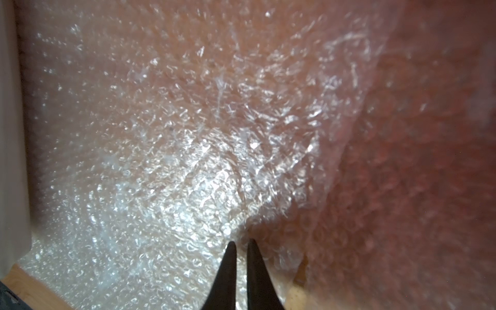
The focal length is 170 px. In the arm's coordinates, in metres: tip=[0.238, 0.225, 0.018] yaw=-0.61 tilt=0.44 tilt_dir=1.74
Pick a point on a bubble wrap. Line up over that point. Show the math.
Bubble wrap: pixel (193, 106)
Where the gripper would land: (245, 245)
Error right in the image ≈ -0.031 m
Error up in the image ≈ 0.072 m
Image right, in the arm's axes = (cos(yaw), sin(yaw)) = (cos(-0.61), sin(-0.61)) = (0.820, -0.573)
Image up, in the arm's axes = (-sin(yaw), cos(yaw)) = (0.573, 0.820)
Move = error right · image right + error up · image up = -0.031 · (0.820, -0.573) + 0.072 · (0.573, 0.820) = (0.016, 0.077) m
Target = tip + move = (0.238, 0.225) + (0.016, 0.077) = (0.254, 0.302) m
Length of the move = √(0.016² + 0.077²) = 0.079 m
Lined up already (within 0.02 m)? 0.079 ≥ 0.02, so no
